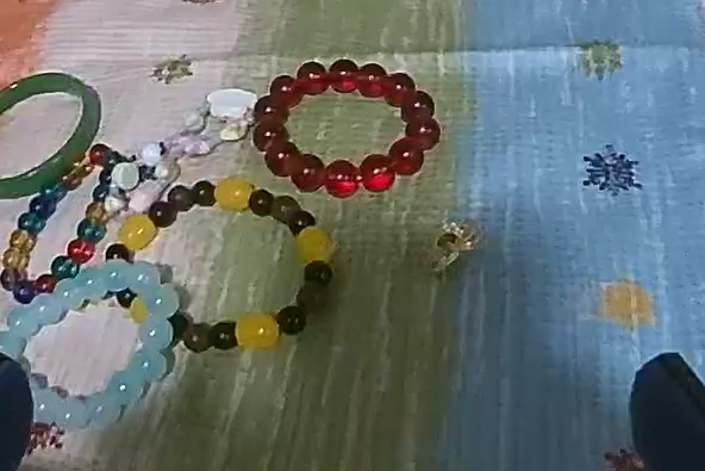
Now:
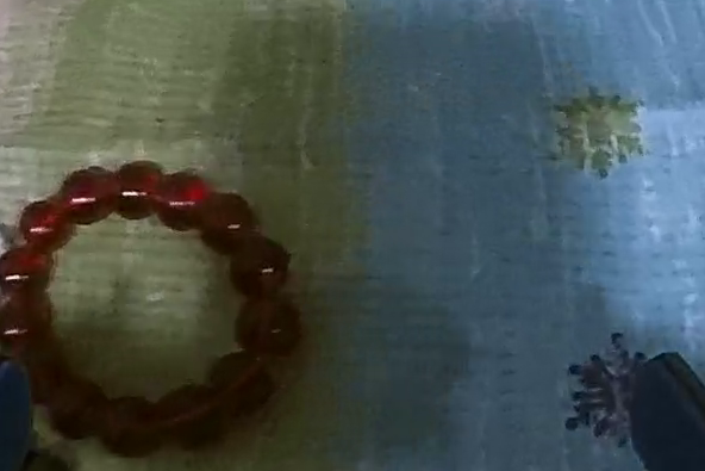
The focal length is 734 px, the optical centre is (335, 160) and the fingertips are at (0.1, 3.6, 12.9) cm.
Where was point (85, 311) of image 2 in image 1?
[311, 129]
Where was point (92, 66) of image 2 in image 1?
[311, 22]
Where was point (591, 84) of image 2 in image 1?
[594, 38]
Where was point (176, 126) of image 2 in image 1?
[367, 51]
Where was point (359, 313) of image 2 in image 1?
[471, 131]
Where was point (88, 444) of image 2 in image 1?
[311, 192]
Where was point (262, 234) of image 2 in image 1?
[419, 90]
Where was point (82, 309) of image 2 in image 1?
[309, 128]
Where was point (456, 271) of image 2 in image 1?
[522, 114]
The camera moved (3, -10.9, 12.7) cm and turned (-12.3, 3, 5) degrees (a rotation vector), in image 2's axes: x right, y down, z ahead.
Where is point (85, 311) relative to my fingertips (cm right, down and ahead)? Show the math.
Same point in image 1: (311, 129)
Lens distortion: significant, but it mostly cancels in the depth
With the camera's turn undone = (311, 129) rotated by (12.3, -3, -5) degrees = (261, -29)
Disparity in y = -29 - 311 = -340 px
Pixels from centre = -29 - 160 = -189 px
Depth = (focal length * move down - pixels from centre * move ahead) / disparity = (734 * (-10.9) - (-189) * 12.7) / (-340) = (-8000.6 - (-2400.3)) / (-340) = -5600.3 / (-340) = 16.5 cm
Right of the camera: about -6.0 cm
Down from the camera: about 3.6 cm
From the fingertips = (right, down, depth) - fingertips = (-6.0, 3.6, 16.5) - (0.1, 3.6, 12.9) = (-6.1, 0.0, 3.6) cm
Would closing now pinch that exact spot? no
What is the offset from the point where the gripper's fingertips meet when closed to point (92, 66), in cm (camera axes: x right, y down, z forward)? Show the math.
Same point in image 1: (311, 22)
Lens distortion: small
With the camera's turn undone = (311, 22) rotated by (12.3, -3, -5) degrees = (249, -147)
Disparity in y = -147 - 66 = -213 px
Pixels from centre = -147 - 160 = -307 px
Depth = (focal length * move down - pixels from centre * move ahead) / disparity = (734 * (-10.9) - (-307) * 12.7) / (-213) = (-8000.6 - (-3898.9)) / (-213) = -4101.7 / (-213) = 19.3 cm
Right of the camera: about -6.7 cm
Down from the camera: about -2.6 cm
From the fingertips = (right, down, depth) - fingertips = (-6.7, -2.6, 19.3) - (0.1, 3.6, 12.9) = (-6.8, -6.2, 6.4) cm
Would closing now pinch that exact spot? no
